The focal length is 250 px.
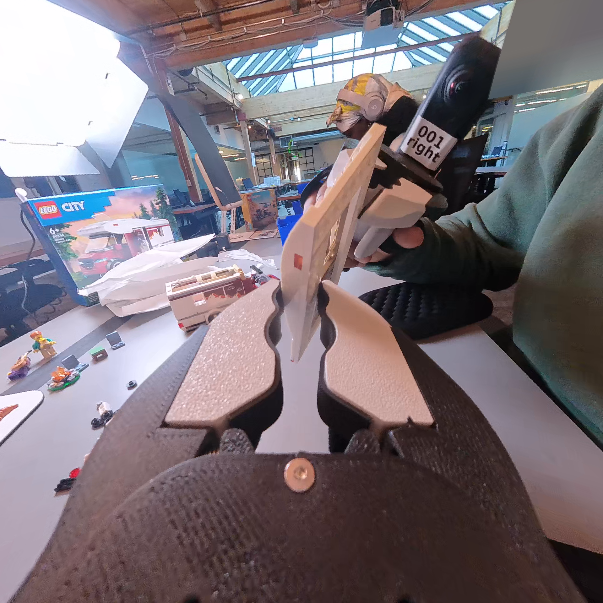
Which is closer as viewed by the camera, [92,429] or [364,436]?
[364,436]

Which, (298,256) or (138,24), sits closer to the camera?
(298,256)

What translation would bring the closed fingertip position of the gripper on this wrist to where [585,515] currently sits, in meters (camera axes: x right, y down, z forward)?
(0.168, 0.135, 0.005)

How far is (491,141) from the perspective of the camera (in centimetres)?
483.5

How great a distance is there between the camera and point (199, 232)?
12.677 feet

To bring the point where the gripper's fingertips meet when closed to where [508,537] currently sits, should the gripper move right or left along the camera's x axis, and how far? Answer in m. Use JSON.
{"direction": "right", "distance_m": 0.037}

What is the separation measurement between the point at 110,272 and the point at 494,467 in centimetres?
53.9

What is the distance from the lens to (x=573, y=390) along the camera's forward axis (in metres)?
0.198

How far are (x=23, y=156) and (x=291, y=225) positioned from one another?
61.5 cm

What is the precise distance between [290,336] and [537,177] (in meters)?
0.346

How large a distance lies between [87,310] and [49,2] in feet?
1.634

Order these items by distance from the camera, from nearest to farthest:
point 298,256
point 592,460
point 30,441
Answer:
1. point 298,256
2. point 592,460
3. point 30,441

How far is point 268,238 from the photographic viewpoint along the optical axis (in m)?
1.169

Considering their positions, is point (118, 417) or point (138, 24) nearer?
point (118, 417)

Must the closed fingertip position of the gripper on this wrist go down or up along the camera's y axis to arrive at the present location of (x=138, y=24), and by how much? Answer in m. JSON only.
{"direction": "up", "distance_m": 4.172}

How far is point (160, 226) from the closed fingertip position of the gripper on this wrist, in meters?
0.647

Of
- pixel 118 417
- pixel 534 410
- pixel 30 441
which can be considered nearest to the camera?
pixel 118 417

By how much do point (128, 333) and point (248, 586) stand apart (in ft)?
1.577

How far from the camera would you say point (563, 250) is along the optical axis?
22.0cm

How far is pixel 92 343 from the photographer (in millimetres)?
408

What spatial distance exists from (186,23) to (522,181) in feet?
19.675

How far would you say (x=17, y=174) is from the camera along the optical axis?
489mm

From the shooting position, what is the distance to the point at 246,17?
157.06 inches

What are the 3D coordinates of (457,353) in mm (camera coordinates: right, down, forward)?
(175, 59, 284)

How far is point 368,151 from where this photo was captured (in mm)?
109

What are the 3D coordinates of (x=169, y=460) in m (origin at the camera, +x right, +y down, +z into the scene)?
(-0.029, 0.035, 0.055)

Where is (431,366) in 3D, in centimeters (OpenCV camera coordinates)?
(4.1, 2.0, 7.9)
